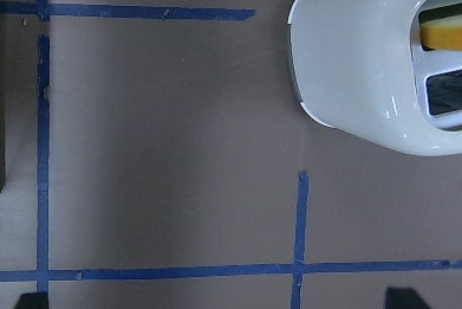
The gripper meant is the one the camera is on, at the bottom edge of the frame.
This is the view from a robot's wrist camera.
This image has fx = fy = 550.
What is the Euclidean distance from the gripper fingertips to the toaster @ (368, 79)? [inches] The fingertips are 9.3 in from the toaster @ (368, 79).
